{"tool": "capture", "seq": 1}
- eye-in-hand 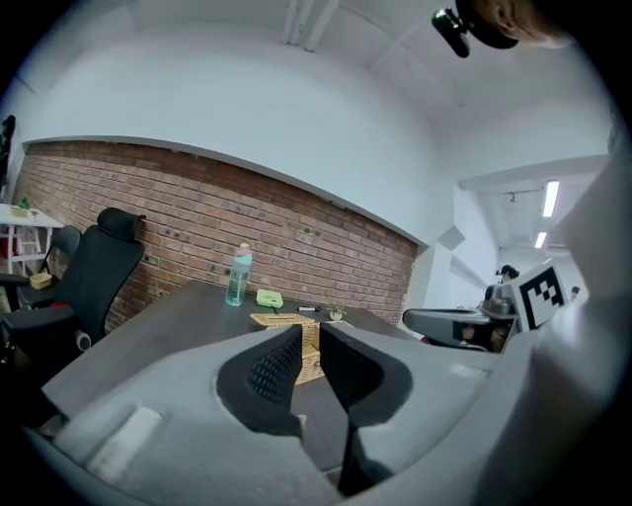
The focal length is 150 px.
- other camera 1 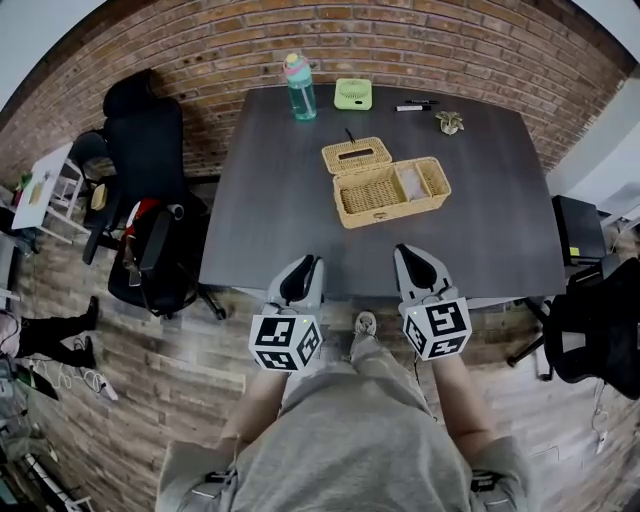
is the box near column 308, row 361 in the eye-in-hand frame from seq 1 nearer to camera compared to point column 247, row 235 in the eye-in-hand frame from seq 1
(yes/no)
Yes
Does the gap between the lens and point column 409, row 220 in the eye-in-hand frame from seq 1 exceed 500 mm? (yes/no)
Yes
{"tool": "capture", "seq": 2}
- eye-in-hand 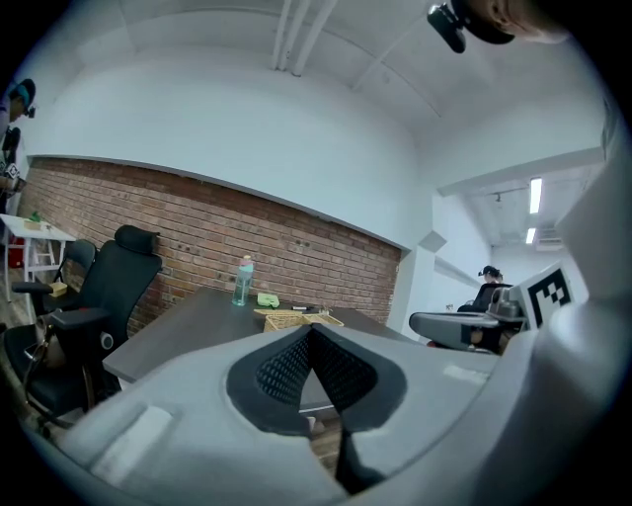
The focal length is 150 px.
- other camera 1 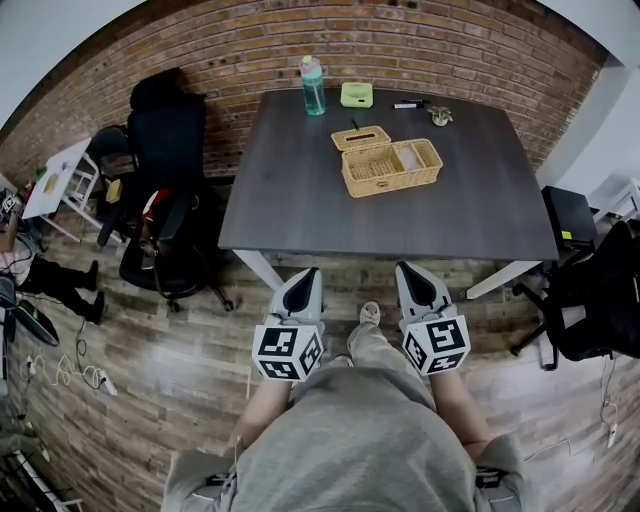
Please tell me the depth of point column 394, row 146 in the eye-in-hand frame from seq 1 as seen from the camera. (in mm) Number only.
1001
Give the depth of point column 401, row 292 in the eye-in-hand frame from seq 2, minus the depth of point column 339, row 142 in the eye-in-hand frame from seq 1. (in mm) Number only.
567
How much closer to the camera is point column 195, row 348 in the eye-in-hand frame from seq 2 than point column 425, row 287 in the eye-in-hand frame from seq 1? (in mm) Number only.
847
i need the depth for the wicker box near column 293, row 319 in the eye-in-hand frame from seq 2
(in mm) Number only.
524
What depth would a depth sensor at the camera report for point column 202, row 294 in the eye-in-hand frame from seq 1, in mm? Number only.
577
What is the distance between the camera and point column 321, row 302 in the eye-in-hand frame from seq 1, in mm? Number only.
978
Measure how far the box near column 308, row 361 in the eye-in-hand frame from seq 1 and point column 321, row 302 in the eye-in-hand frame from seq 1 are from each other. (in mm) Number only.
707
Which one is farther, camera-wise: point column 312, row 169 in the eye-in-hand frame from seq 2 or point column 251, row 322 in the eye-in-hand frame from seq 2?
point column 312, row 169 in the eye-in-hand frame from seq 2
